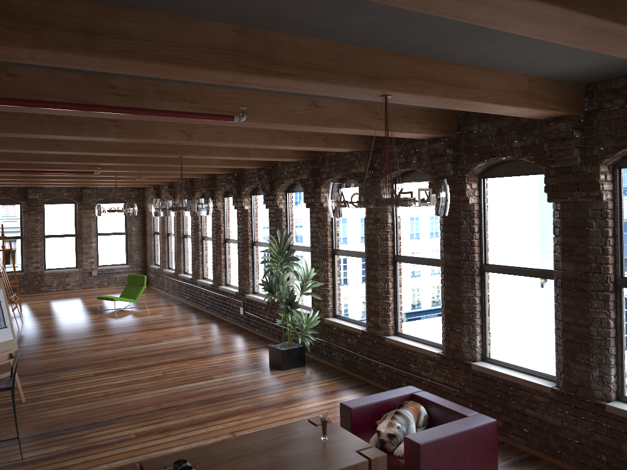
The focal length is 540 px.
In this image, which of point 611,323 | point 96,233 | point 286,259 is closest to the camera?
point 611,323

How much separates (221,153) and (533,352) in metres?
4.67

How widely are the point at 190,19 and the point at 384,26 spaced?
1066 mm

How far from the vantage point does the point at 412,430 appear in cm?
454

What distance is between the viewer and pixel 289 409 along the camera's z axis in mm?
6424

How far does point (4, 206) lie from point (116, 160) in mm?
9524

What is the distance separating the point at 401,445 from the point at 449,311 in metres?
2.00

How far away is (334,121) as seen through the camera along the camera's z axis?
5.05 meters

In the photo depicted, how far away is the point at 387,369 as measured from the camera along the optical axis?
7.05m

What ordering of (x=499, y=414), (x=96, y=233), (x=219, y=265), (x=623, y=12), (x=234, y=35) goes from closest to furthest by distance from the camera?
(x=623, y=12) < (x=234, y=35) < (x=499, y=414) < (x=219, y=265) < (x=96, y=233)

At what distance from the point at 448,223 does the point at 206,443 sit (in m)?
3.47

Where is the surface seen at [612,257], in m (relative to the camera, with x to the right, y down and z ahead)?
(2.54, 0.41, 4.61)

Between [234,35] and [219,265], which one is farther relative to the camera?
[219,265]

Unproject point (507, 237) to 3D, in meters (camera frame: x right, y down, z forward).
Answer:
(2.01, 0.29, 5.62)

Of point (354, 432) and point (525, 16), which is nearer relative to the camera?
point (525, 16)

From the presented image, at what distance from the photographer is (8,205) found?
15735 mm

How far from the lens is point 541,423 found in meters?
5.09

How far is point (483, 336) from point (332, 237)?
311cm

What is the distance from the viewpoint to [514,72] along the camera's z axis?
4.16 m

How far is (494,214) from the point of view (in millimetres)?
5762

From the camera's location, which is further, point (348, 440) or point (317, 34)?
point (348, 440)

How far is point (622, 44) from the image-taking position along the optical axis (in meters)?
2.56

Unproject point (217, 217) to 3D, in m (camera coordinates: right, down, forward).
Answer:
(-2.16, 0.17, 12.17)
